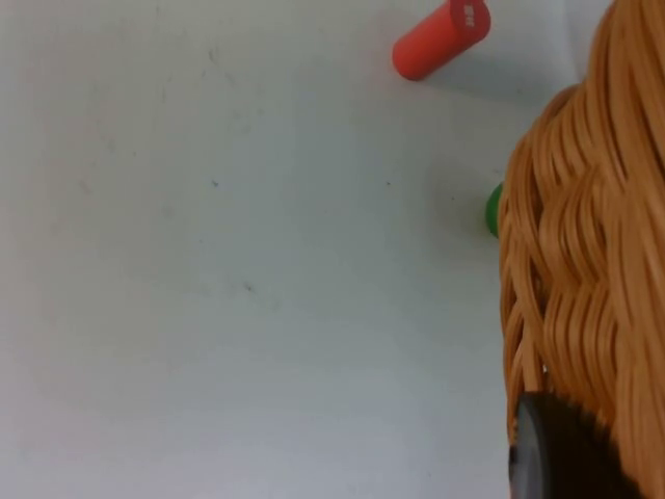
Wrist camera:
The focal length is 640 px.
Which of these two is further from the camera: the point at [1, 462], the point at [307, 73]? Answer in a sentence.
The point at [307, 73] is deeper.
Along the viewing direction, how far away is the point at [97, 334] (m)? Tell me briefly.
About 0.309 meters from the camera.
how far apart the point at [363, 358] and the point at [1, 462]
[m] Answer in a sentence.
My estimate is 0.188 meters.
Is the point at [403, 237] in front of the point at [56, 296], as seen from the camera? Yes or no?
no
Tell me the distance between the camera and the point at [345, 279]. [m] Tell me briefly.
0.371 meters.
